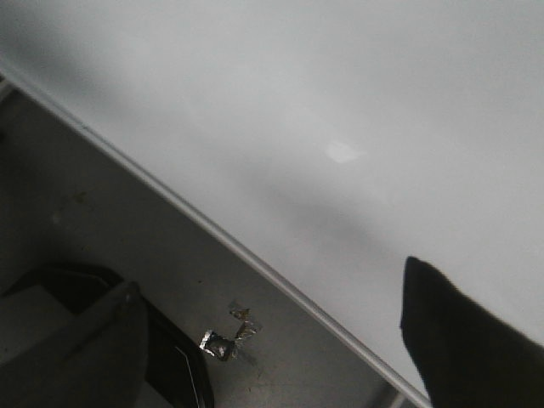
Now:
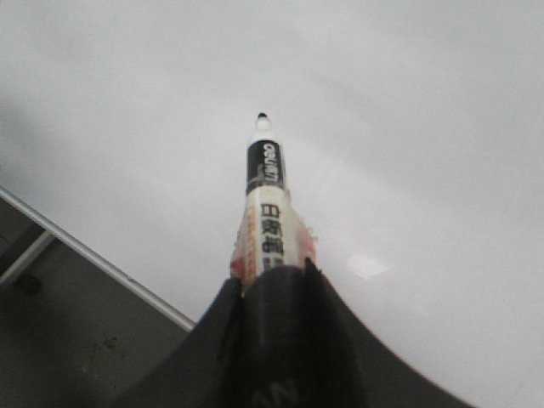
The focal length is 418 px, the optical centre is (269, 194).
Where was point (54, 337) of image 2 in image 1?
[21, 187]
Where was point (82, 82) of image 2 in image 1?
out of view
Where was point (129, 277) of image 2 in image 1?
[87, 122]
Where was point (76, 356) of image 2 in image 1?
[44, 206]
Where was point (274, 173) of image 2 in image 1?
moved
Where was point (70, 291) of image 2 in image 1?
[37, 143]
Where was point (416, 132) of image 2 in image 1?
out of view
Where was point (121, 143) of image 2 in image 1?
out of view
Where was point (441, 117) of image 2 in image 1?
out of view
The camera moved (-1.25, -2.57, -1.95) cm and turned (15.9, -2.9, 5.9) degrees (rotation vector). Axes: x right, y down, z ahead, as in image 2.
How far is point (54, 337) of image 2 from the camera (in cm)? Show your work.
Same point in image 1: (21, 187)
Lens distortion: small
With the camera's turn undone = (21, 187) rotated by (-15.9, 2.9, -5.9) degrees = (46, 329)
Parallax in x = 46 − 54 = -8 px, too small to triangulate
Estimated depth ≈ 116.7 cm
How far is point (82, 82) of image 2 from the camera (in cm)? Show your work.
Same point in image 1: out of view, so can't triangulate
Estimated depth ≈ 39.8 cm
